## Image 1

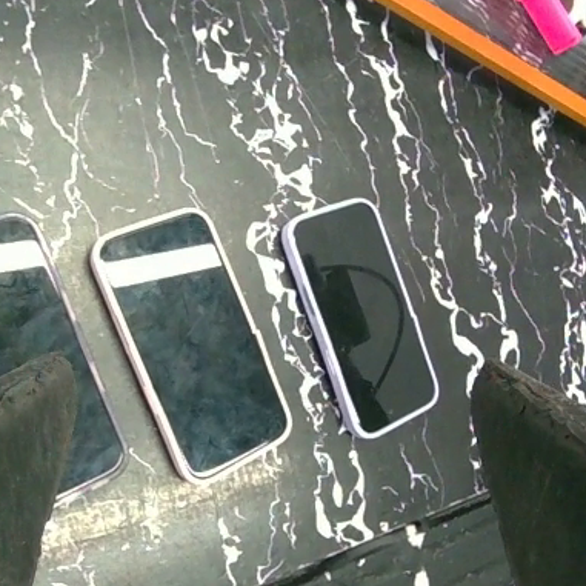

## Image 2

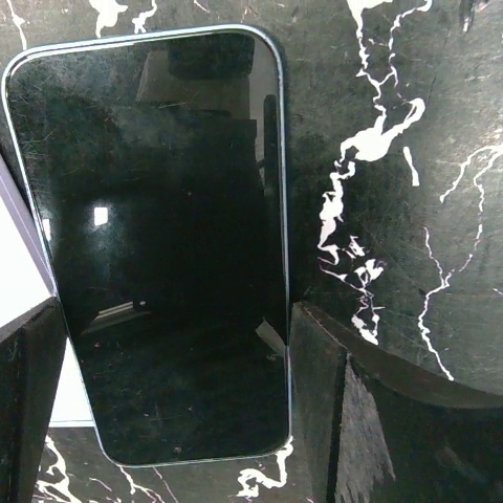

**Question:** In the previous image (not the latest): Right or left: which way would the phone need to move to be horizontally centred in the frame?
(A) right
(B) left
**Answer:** A

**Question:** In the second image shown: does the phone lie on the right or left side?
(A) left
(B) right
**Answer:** A

